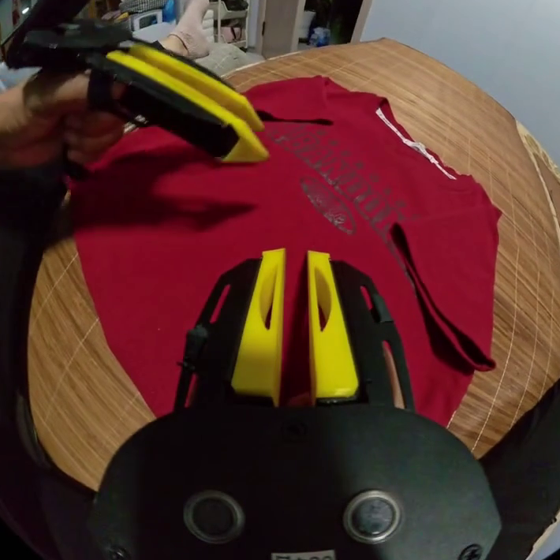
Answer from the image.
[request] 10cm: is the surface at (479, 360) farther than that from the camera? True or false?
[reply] true
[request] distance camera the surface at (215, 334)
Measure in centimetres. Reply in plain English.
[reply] I'd say 7.8cm.
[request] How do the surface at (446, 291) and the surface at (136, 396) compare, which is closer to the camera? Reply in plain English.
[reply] I'd say the surface at (136, 396).
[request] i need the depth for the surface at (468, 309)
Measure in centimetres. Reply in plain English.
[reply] Maybe 15.1cm.
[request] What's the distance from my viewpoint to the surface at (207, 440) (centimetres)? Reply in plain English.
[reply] It's 4.5cm away.
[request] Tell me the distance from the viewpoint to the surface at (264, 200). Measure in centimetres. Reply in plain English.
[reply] About 17.1cm from the camera.
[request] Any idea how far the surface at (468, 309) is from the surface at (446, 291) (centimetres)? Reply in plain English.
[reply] Straight line: 3.0cm.
